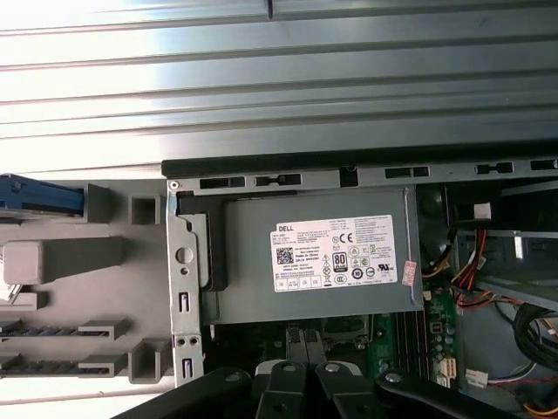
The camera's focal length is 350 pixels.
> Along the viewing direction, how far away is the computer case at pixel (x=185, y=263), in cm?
The camera is 20.1cm from the computer case at pixel (x=185, y=263).
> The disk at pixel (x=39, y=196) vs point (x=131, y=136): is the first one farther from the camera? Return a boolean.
False
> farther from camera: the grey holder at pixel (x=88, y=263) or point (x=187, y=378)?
The grey holder at pixel (x=88, y=263), it's more distant.
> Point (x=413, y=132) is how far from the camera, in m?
It's about 0.381m away.
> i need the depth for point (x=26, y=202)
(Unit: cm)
Its depth is about 25.5cm.
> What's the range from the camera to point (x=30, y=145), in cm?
The camera is 37.3cm from point (x=30, y=145).
